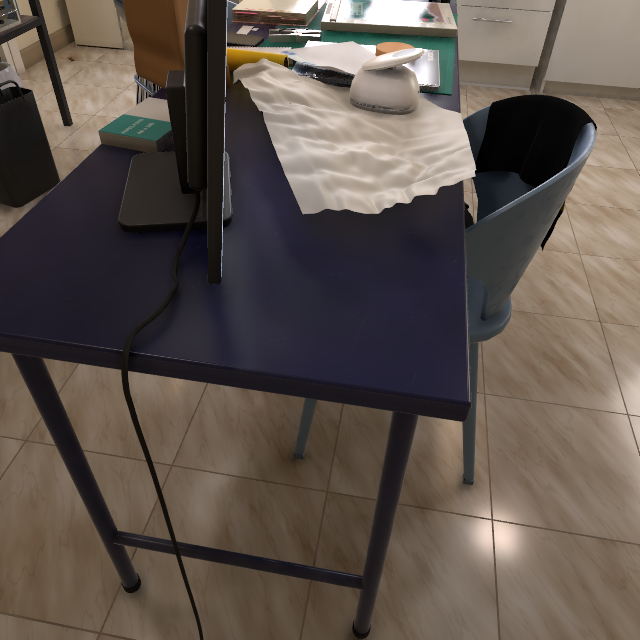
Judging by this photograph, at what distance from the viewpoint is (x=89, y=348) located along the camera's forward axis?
541 millimetres

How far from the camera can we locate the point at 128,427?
1.40 meters

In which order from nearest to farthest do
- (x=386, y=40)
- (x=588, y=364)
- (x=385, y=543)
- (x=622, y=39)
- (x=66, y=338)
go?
(x=66, y=338)
(x=385, y=543)
(x=386, y=40)
(x=588, y=364)
(x=622, y=39)

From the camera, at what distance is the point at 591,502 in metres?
1.28

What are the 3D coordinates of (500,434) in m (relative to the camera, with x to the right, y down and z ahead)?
(0.455, 0.288, 1.412)

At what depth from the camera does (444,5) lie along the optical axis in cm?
146.5

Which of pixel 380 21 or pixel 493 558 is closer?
pixel 493 558

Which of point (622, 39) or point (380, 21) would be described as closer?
point (380, 21)

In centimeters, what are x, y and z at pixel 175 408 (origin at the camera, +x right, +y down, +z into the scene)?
(-37.2, 22.8, 144.5)

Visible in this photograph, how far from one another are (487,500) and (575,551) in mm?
200

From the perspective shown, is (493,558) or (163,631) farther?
(493,558)

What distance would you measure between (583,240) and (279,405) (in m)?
1.35

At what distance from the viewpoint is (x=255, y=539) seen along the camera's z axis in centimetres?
119.0

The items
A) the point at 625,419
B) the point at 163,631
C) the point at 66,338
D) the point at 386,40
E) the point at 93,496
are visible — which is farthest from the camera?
the point at 625,419

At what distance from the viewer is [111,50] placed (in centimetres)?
355.1

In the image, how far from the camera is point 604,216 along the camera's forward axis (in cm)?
221.3

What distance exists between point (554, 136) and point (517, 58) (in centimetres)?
244.0

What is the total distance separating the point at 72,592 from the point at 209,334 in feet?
2.75

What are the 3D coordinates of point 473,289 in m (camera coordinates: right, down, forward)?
(0.302, -0.060, 1.102)

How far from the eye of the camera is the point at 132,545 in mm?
967

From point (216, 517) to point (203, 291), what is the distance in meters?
0.78

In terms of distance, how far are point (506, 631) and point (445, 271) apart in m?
0.80

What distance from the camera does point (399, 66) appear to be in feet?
3.20
